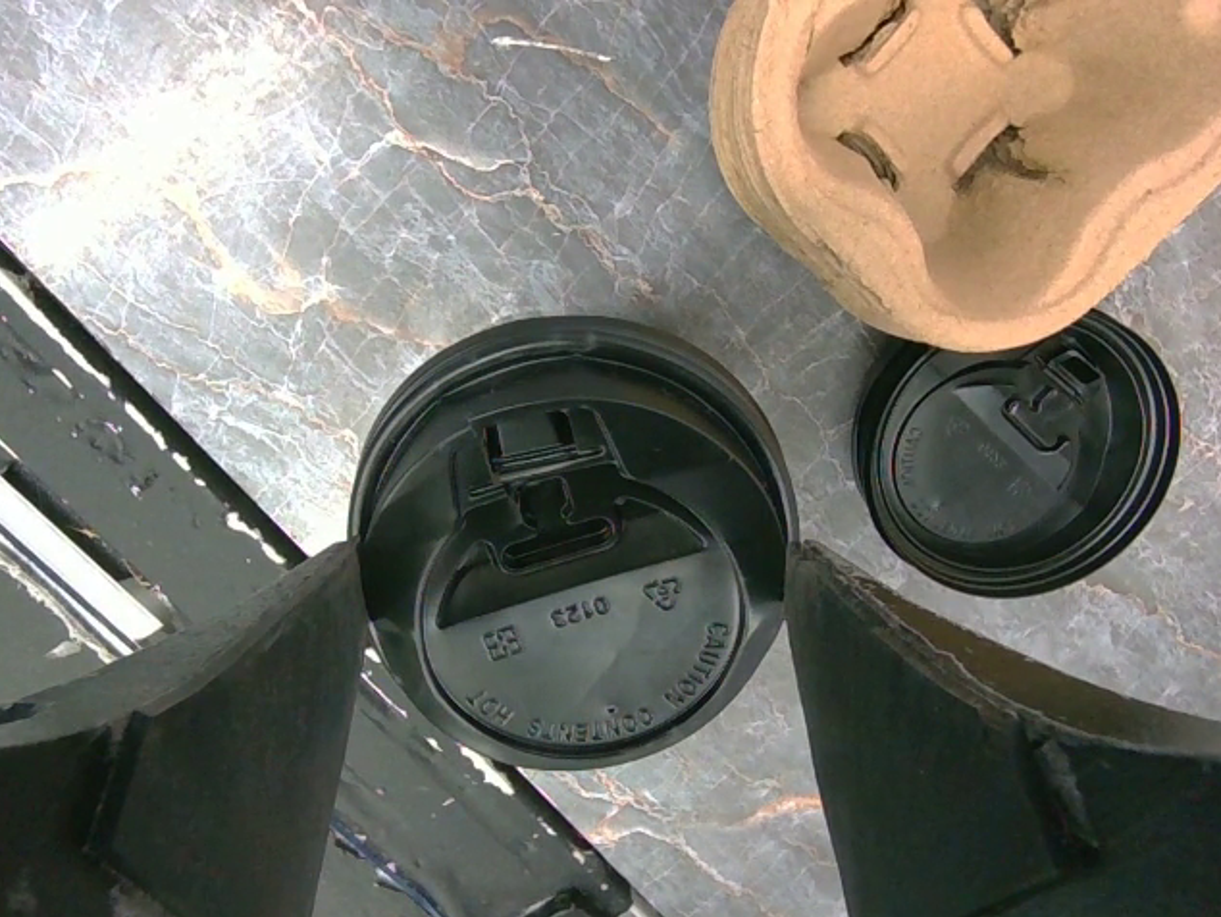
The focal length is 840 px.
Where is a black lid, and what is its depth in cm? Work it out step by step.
Pixel: (1017, 442)
Edges: (861, 486), (1176, 434)
Size in pixels = √((1176 − 861)² + (486 − 434)²) = 319 px
Physical size ≈ 9.5 cm
Distance from the camera = focal length × physical size ÷ size in pixels = 840 × 9.5 ÷ 319 = 25.0 cm
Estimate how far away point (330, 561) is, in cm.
13.1
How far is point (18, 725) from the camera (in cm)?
7.1
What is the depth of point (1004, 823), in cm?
7.1
